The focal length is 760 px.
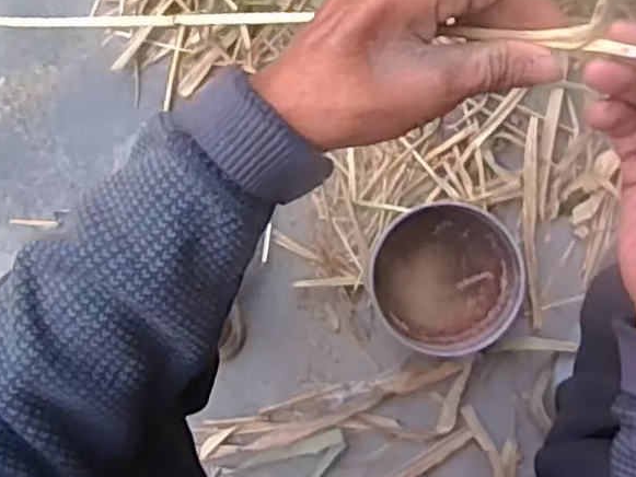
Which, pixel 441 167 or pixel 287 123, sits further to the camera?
pixel 441 167

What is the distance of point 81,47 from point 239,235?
0.667 m

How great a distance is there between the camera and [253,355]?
2.975 feet

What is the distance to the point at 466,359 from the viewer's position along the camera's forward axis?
0.849m

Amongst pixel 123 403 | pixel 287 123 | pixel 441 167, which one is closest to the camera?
pixel 287 123

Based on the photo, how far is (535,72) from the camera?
1.079 ft

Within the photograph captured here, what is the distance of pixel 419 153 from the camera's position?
2.847ft

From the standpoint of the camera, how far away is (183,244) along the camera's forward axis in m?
0.320

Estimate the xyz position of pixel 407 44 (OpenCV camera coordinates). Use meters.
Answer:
(0.037, -0.080, 0.311)

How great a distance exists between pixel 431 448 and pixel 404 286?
190 millimetres

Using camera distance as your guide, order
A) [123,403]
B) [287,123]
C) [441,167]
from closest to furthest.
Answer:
[287,123] → [123,403] → [441,167]

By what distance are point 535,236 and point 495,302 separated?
88mm

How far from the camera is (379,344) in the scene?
87.4 centimetres

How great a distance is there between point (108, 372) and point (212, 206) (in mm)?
90

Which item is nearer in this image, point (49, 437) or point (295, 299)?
point (49, 437)

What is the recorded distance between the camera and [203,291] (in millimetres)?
338

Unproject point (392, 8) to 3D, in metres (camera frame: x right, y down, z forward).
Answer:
(0.029, -0.090, 0.297)

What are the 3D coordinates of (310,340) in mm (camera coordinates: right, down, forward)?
(-9, 121, 896)

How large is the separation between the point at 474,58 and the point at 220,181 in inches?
4.72

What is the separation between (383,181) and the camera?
2.856ft

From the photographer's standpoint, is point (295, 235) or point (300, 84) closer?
point (300, 84)

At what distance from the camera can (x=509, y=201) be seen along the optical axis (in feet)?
2.831

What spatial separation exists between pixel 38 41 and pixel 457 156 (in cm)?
50.9
